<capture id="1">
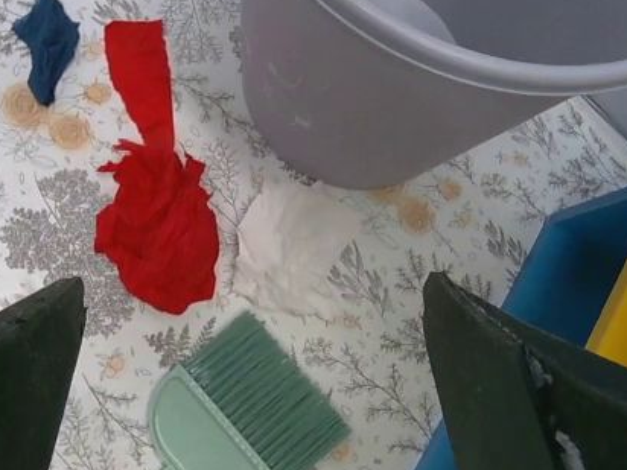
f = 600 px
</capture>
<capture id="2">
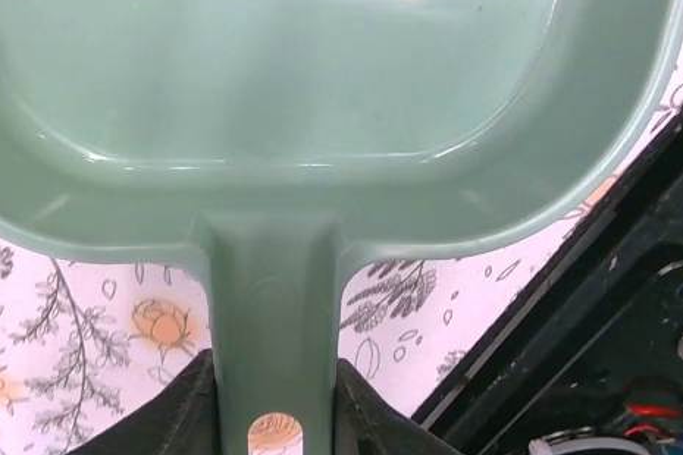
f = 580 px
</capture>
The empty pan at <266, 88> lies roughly 6.8 centimeters from the fingertips.
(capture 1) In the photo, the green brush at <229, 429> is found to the left of the gripper.
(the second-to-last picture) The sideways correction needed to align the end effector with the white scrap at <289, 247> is 2.4 centimeters right.
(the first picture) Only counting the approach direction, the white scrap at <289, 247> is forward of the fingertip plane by 19.4 centimeters.
